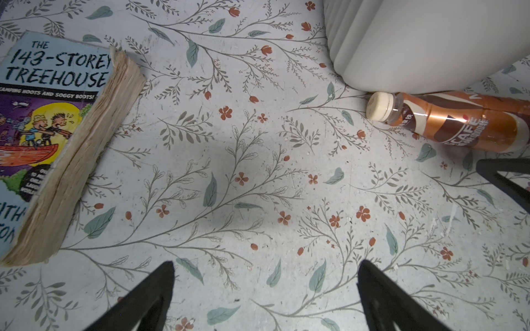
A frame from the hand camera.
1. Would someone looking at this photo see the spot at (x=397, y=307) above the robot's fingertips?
No.
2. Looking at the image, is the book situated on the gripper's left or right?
To center on the book, the arm must translate left.
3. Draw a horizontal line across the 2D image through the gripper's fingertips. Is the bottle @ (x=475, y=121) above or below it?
The bottle @ (x=475, y=121) appears above the gripper's fingertips in the 2D image.
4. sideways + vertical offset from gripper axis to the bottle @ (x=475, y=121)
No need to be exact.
The sideways and vertical offset from the gripper's axis to the bottle @ (x=475, y=121) is 0.23 m right and 0.04 m up.
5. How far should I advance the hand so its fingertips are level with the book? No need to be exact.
The axial distance from the jaws to the book is 0.14 m.
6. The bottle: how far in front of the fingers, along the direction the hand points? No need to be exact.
The remaining forward travel before the fingers are even with the bottle is 0.14 m.
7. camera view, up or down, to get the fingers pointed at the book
Pointing the TCP at the book means moving it in the image up.
